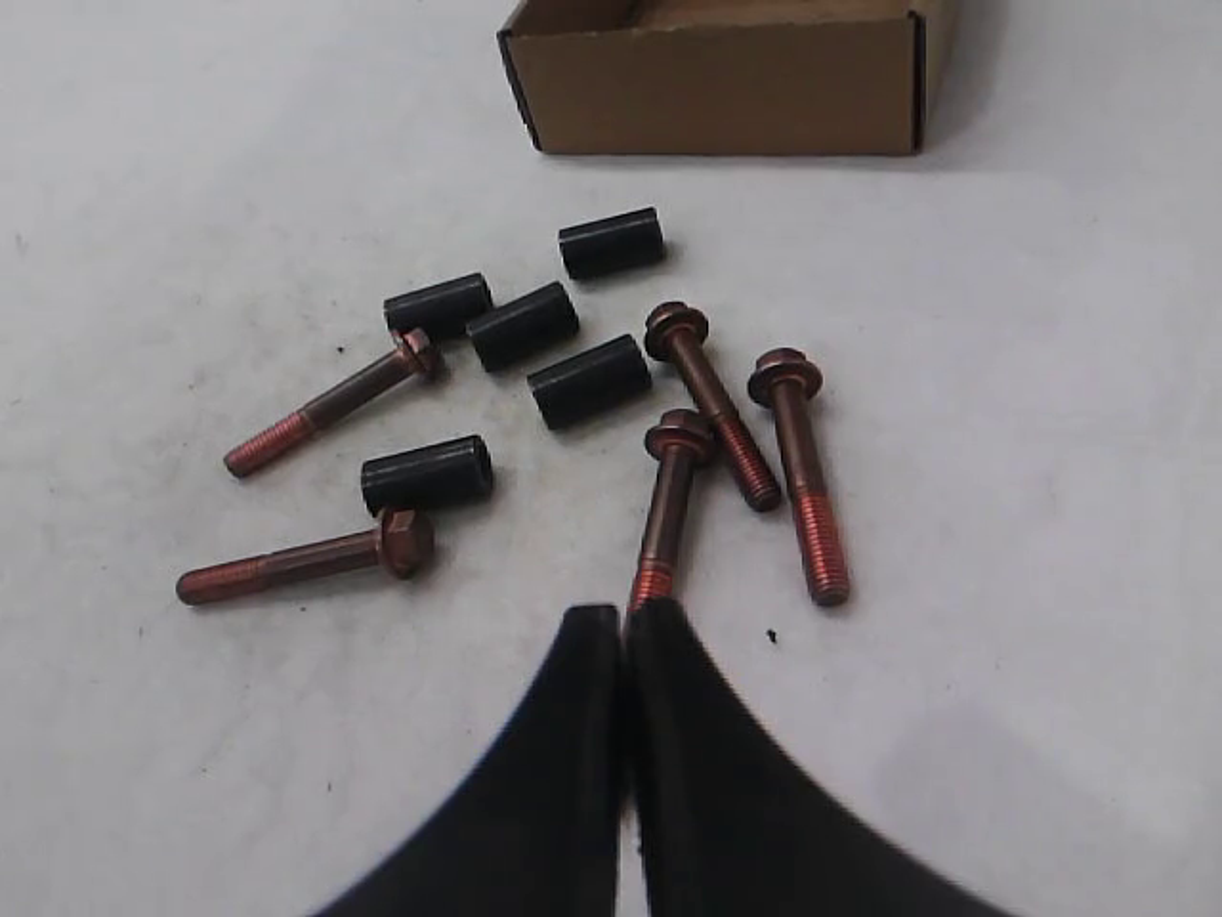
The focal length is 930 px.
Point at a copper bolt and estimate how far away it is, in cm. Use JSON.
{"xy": [396, 545], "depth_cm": 24.2}
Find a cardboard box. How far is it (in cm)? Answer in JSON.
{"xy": [722, 77], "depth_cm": 32.1}
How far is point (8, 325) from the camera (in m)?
0.385
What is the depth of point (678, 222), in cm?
33.0
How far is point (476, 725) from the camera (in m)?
0.221
